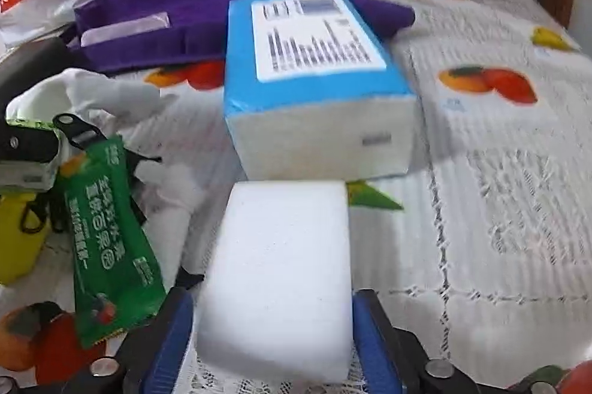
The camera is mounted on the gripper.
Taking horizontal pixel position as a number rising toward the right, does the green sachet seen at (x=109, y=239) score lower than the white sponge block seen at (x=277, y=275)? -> yes
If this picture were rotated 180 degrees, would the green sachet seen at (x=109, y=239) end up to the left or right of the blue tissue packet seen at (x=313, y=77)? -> right
